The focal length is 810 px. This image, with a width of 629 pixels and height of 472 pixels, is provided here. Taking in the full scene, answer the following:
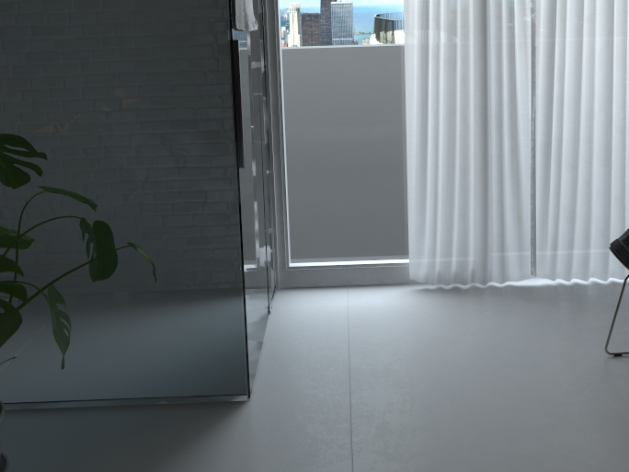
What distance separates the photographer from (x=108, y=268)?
8.30ft

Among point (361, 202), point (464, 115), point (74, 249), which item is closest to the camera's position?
point (74, 249)

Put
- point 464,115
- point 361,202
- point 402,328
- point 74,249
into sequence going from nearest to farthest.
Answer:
point 74,249
point 402,328
point 464,115
point 361,202

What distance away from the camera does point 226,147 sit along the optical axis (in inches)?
109

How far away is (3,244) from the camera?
2.51 meters

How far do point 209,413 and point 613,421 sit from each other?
136 centimetres

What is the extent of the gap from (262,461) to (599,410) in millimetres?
1134

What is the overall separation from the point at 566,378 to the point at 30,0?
230cm

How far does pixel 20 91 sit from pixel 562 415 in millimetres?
2106

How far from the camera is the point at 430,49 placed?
3780 millimetres

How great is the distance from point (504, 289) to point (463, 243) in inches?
11.7

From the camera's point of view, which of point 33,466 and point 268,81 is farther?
point 268,81

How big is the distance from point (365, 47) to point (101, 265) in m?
1.89

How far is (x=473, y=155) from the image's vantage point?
12.8 feet

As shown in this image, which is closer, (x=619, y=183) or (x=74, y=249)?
(x=74, y=249)

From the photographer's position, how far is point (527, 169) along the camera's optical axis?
389cm

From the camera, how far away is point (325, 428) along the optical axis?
2.77 m

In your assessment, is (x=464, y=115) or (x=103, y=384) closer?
(x=103, y=384)

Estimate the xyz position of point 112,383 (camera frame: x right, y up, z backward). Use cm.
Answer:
(-71, -51, -299)

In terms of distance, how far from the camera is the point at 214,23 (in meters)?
2.65

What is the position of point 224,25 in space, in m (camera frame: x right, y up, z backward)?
(-0.30, 0.70, -2.65)

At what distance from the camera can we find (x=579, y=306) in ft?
12.2

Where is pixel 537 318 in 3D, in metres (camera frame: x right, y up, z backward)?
(0.98, -0.36, -3.59)
